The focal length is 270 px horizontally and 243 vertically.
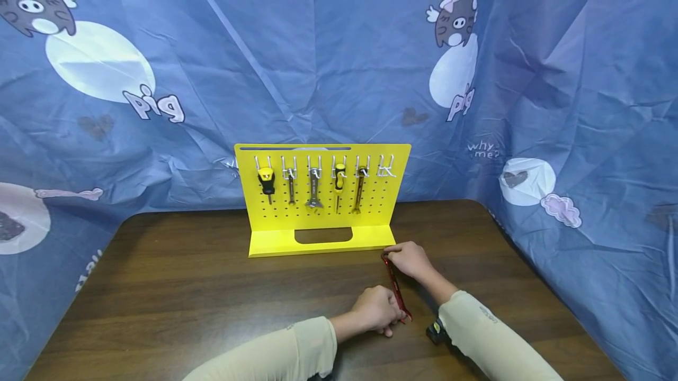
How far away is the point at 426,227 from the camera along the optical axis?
2.438ft

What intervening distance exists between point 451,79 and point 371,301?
1.568 feet

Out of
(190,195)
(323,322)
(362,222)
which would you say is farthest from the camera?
(362,222)

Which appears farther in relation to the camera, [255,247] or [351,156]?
[255,247]

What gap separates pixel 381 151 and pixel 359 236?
0.256 m

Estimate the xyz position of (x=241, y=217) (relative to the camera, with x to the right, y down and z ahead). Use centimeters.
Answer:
(-26.6, 7.6, 70.3)

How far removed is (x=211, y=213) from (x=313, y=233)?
0.275 meters

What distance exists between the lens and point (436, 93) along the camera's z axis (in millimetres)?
507

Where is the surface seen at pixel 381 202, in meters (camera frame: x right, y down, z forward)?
(0.101, 0.031, 0.669)

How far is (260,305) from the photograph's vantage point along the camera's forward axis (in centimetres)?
53.0

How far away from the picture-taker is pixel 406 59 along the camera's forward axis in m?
0.461

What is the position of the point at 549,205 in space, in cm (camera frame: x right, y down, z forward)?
(45.4, 3.5, 58.3)

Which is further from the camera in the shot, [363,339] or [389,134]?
[389,134]

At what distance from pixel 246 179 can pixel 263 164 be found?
0.058 metres

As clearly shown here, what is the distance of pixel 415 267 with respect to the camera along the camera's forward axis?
0.539 meters

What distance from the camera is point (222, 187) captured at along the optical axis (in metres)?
0.618

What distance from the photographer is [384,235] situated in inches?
27.34

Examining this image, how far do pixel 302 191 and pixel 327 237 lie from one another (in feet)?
0.522

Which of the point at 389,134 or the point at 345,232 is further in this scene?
the point at 345,232

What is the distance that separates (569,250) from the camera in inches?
21.55

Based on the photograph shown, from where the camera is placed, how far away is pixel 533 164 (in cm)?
59.3

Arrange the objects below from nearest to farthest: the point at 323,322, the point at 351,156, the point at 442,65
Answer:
1. the point at 323,322
2. the point at 442,65
3. the point at 351,156

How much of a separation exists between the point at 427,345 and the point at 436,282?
0.133 metres
